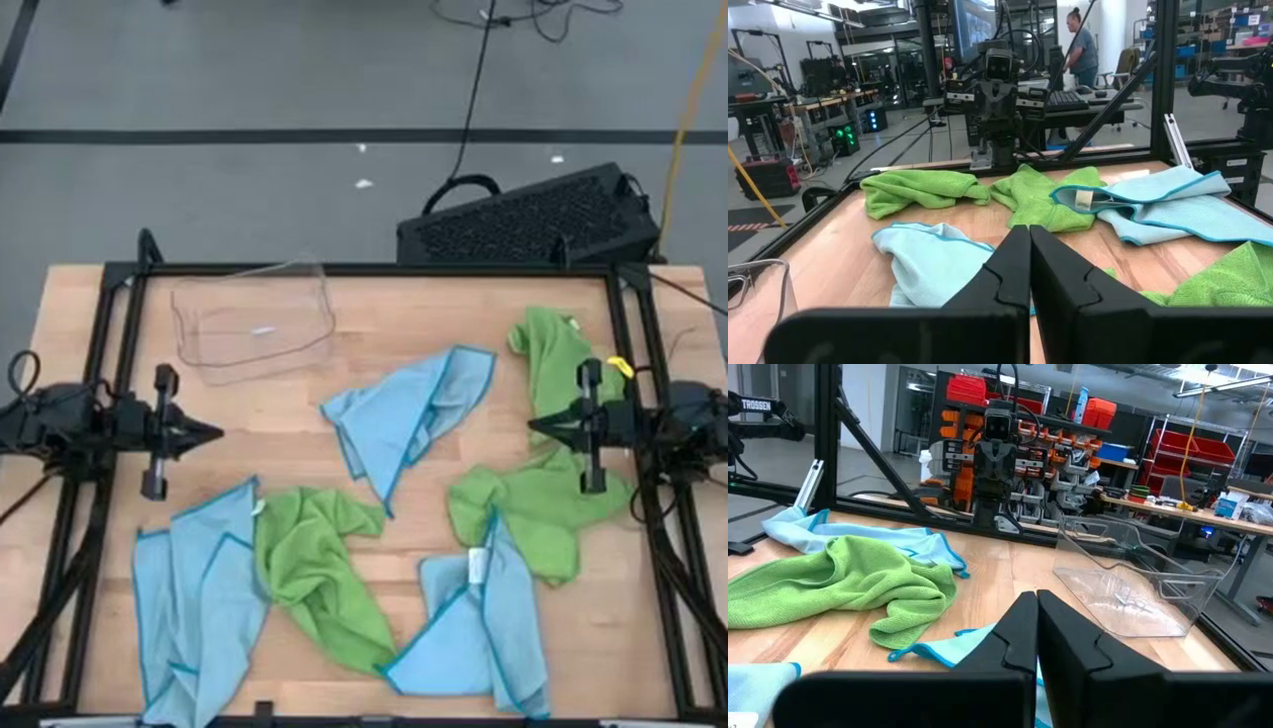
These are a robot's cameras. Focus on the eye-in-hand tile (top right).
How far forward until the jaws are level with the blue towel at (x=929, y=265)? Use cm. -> 21.7 cm
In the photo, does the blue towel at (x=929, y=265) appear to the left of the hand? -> Yes
